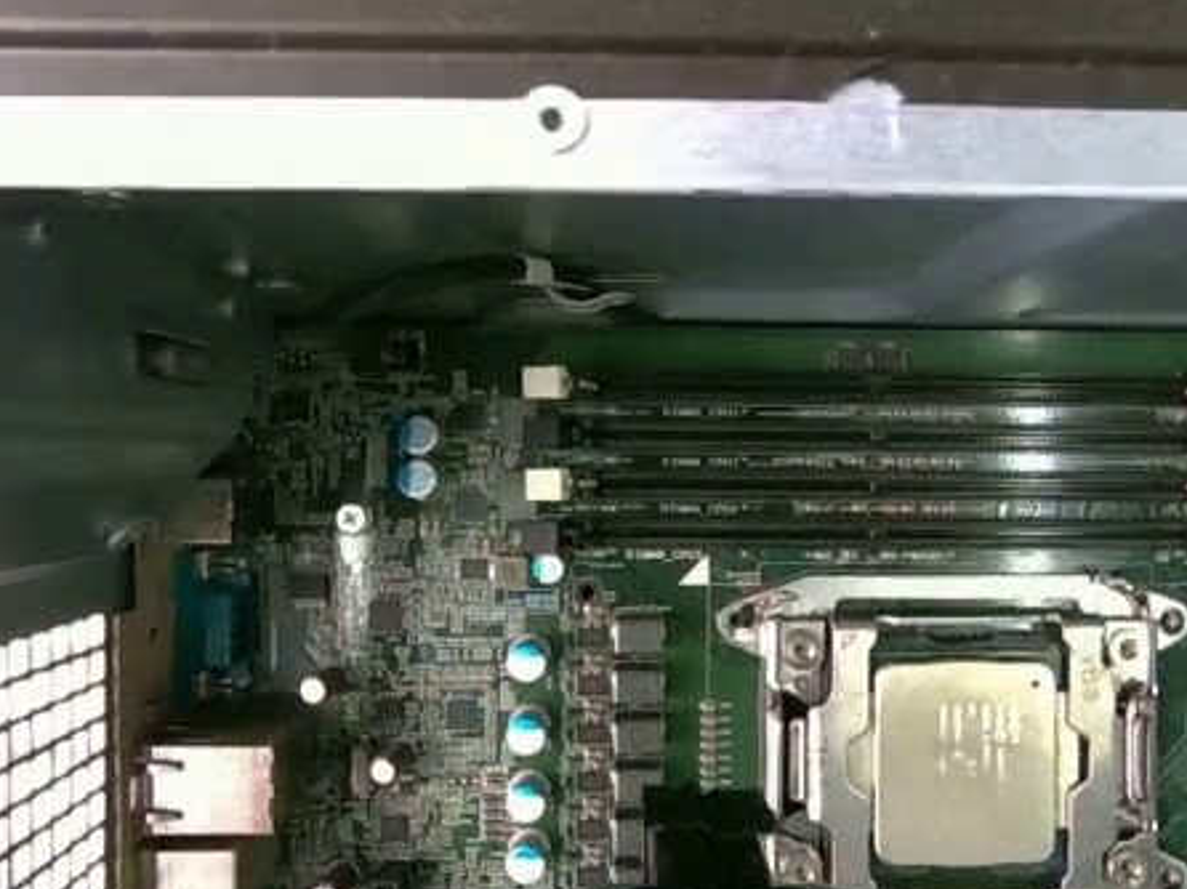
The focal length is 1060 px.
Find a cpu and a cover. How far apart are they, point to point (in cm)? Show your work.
Cpu: at (967, 767), depth ~ 21.7 cm
Cover: at (810, 757), depth ~ 21.8 cm
Gap in the image plane ~ 3.3 cm
Depth gap = 21.8 - 21.7 = 0.1 cm
Straight-line distance = sqrt(gap in the image plane**2 + depth gap**2) = sqrt(3.3**2 + 0.1**2) = 3.3 cm
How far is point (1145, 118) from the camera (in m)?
0.078
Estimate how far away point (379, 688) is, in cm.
22.2
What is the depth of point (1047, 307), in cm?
20.7
